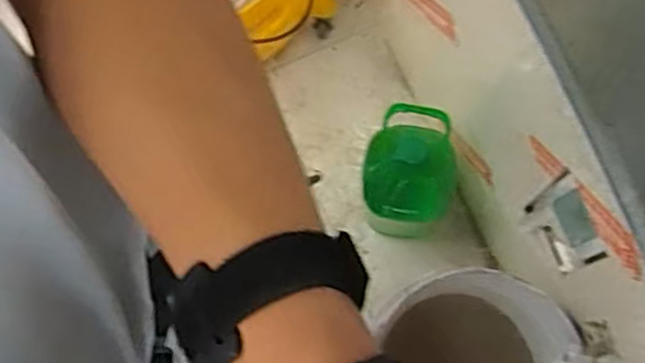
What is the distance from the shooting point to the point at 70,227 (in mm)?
300

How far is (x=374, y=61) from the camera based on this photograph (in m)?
1.486

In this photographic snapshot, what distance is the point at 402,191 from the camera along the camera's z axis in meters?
1.129

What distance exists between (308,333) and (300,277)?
1.9 centimetres

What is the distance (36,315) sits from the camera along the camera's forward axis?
0.288m

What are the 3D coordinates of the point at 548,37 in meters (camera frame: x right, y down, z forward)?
(0.227, -0.145, 0.733)

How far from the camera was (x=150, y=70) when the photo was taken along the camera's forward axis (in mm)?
255

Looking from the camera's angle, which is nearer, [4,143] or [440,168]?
[4,143]

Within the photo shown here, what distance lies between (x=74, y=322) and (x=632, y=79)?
19.59 inches

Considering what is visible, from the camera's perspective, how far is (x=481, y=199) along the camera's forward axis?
1.261 m

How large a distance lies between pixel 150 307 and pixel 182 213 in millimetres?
109

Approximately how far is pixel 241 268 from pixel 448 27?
86.9cm

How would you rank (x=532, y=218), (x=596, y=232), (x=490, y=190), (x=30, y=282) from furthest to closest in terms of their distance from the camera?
(x=490, y=190)
(x=532, y=218)
(x=596, y=232)
(x=30, y=282)

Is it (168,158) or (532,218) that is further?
(532,218)

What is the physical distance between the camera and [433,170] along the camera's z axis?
1071 millimetres

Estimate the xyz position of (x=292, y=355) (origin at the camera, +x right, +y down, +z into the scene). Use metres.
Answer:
(-0.009, 0.052, 0.219)

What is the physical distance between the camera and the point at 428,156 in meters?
1.064

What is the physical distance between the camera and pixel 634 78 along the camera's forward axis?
0.609 m

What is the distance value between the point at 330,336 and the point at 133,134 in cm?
10.1

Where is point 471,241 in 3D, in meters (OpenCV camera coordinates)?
(0.285, 0.116, 1.400)

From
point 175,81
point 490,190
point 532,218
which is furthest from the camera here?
point 490,190

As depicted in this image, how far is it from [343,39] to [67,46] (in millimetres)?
1267
